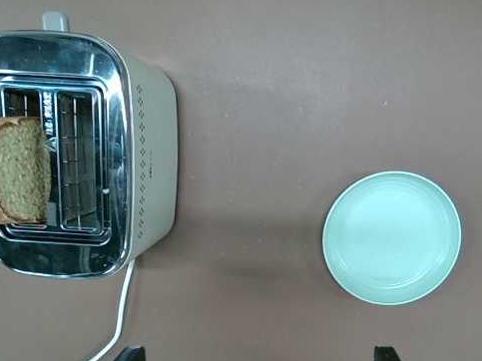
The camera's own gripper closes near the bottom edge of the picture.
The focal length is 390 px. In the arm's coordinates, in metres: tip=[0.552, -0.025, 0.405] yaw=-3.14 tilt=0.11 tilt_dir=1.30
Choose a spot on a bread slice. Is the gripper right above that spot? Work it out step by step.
Bread slice: pixel (8, 154)
Where the gripper would land: (287, 195)
Error right in the picture ≈ -0.255 m
Error up in the picture ≈ 0.078 m
Picture right, in the arm's axes = (cos(yaw), sin(yaw)) = (cos(-3.14), sin(-3.14)) = (-1.000, -0.002)
Picture up, in the arm's axes = (-sin(yaw), cos(yaw)) = (0.002, -1.000)
Move = error right × picture right + error up × picture up = -0.255 × (-1.000, -0.002) + 0.078 × (0.002, -1.000) = (0.255, -0.077) m
Target = tip + move = (0.552, -0.025) + (0.255, -0.077) = (0.807, -0.102) m
Distance to move = √(0.255² + (-0.077)²) = 0.266 m
Lined up (within 0.02 m)? 0.266 ≥ 0.02, so no
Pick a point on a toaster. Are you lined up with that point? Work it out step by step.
Toaster: pixel (104, 105)
Where the gripper would land: (287, 195)
Error right in the picture ≈ -0.171 m
Error up in the picture ≈ 0.122 m
Picture right, in the arm's axes = (cos(yaw), sin(yaw)) = (cos(-3.14), sin(-3.14)) = (-1.000, -0.002)
Picture up, in the arm's axes = (-sin(yaw), cos(yaw)) = (0.002, -1.000)
Move = error right × picture right + error up × picture up = -0.171 × (-1.000, -0.002) + 0.122 × (0.002, -1.000) = (0.171, -0.122) m
Target = tip + move = (0.552, -0.025) + (0.171, -0.122) = (0.723, -0.147) m
Distance to move = √(0.171² + (-0.122)²) = 0.210 m
Lined up (within 0.02 m)? 0.210 ≥ 0.02, so no
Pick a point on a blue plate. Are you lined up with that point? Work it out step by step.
Blue plate: pixel (392, 236)
Where the gripper would land: (287, 195)
Error right in the picture ≈ 0.155 m
Error up in the picture ≈ -0.062 m
Picture right, in the arm's axes = (cos(yaw), sin(yaw)) = (cos(-3.14), sin(-3.14)) = (-1.000, -0.002)
Picture up, in the arm's axes = (-sin(yaw), cos(yaw)) = (0.002, -1.000)
Move = error right × picture right + error up × picture up = 0.155 × (-1.000, -0.002) + (-0.062) × (0.002, -1.000) = (-0.155, 0.062) m
Target = tip + move = (0.552, -0.025) + (-0.155, 0.062) = (0.397, 0.037) m
Distance to move = √((-0.155)² + 0.062²) = 0.167 m
Lined up (within 0.02 m)? 0.167 ≥ 0.02, so no
